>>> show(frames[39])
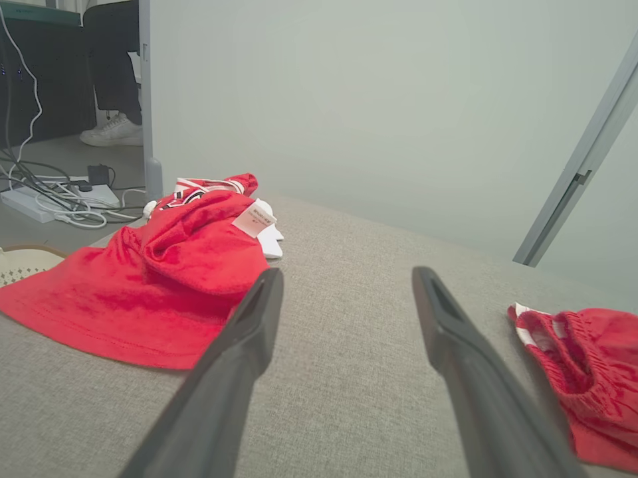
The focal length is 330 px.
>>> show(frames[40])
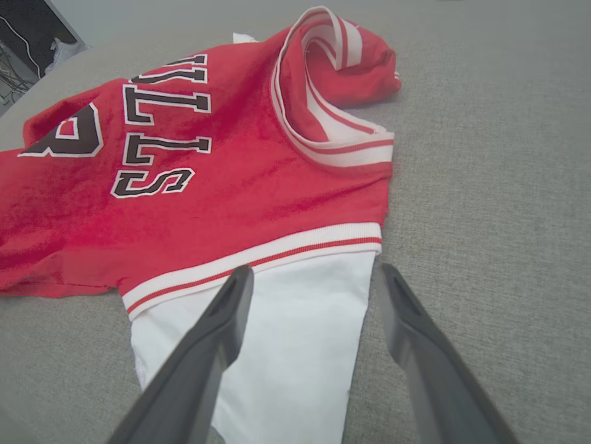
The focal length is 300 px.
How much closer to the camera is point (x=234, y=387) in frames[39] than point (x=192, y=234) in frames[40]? 13.5 centimetres.
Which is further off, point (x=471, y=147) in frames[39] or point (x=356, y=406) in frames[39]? Point (x=471, y=147) in frames[39].
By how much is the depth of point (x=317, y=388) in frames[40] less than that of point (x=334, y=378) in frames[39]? 9.8 centimetres.
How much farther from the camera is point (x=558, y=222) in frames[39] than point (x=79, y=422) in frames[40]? 53.1 centimetres.
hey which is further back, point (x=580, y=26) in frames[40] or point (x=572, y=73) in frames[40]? Point (x=580, y=26) in frames[40].
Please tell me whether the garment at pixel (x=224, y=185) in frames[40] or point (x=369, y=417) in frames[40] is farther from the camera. The garment at pixel (x=224, y=185) in frames[40].
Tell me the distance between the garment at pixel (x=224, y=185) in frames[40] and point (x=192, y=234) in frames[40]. Approximately 4.1 centimetres.
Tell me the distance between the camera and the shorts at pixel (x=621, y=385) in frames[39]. Approximately 20.1 centimetres.
